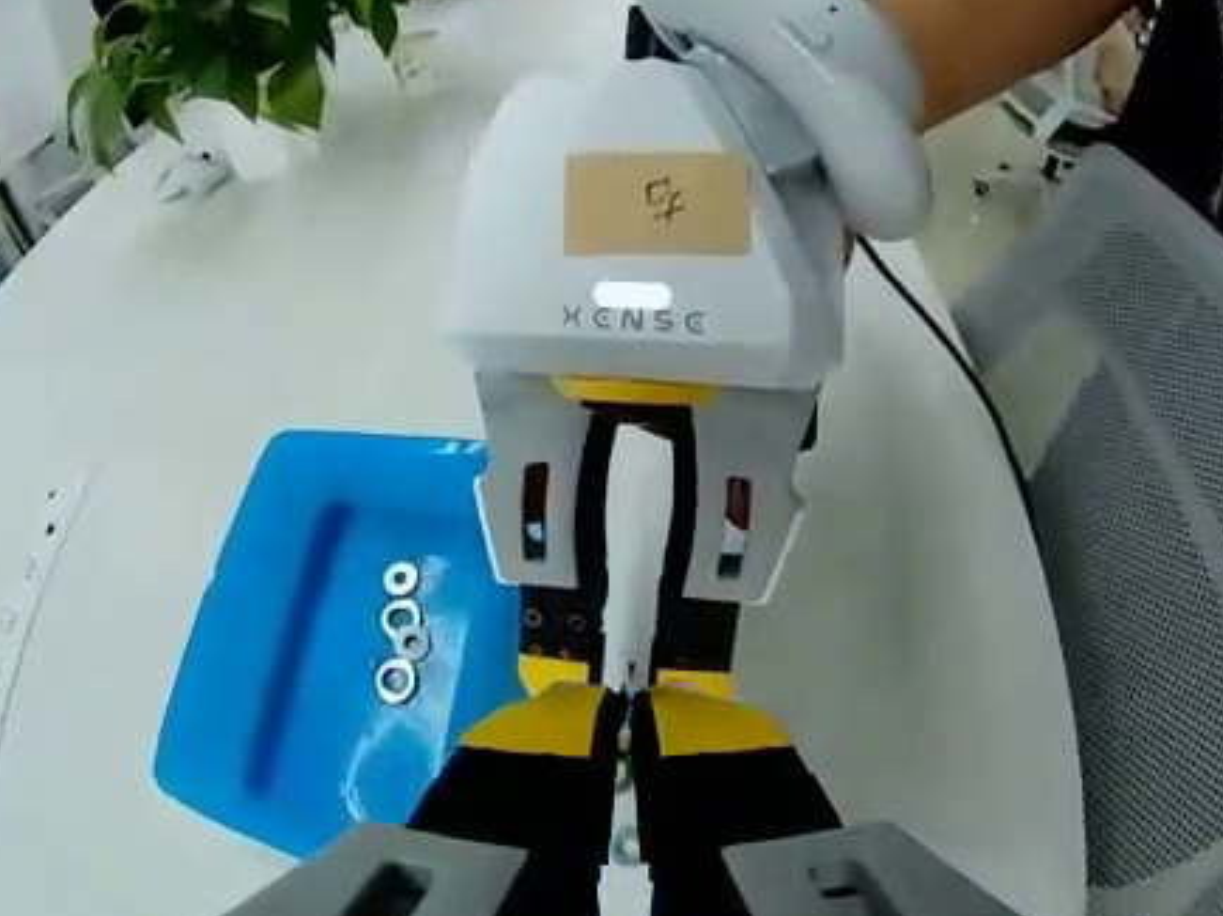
In camera coordinates, the blue container has a depth of nineteen centimetres.
Along the camera's viewing axis, the tan sticker is eight centimetres out.
